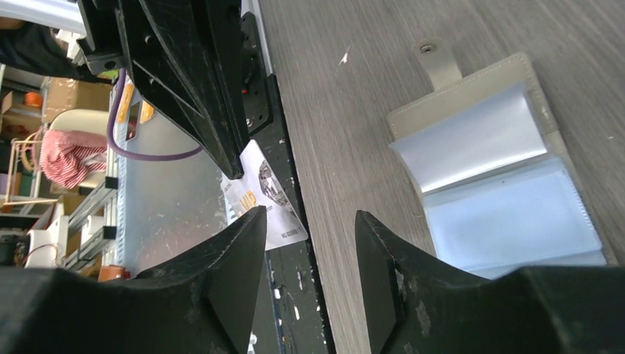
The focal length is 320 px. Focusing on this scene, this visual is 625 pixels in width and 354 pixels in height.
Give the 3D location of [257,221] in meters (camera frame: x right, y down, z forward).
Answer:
(-0.022, 0.017, 0.125)

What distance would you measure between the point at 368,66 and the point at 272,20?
204 mm

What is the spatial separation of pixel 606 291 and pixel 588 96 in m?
0.242

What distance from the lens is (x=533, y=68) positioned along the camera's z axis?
9.14 inches

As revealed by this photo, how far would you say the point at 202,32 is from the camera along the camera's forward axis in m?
0.146

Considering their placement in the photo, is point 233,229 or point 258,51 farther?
point 258,51

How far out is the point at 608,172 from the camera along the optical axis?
0.196 m

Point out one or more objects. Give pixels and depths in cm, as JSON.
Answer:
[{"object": "card holder", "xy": [472, 87], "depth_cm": 22.7}]

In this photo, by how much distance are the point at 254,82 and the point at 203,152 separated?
0.487 ft

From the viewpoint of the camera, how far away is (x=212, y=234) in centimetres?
45.1

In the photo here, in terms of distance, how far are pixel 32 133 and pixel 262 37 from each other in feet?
13.495

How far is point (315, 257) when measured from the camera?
0.334 metres

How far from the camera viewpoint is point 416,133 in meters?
0.243

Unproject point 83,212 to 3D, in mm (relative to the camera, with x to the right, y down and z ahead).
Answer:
(-578, 85, 791)

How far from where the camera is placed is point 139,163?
66.6cm

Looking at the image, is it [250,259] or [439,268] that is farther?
[250,259]

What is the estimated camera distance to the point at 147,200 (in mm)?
609

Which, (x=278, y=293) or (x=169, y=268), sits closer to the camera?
(x=169, y=268)
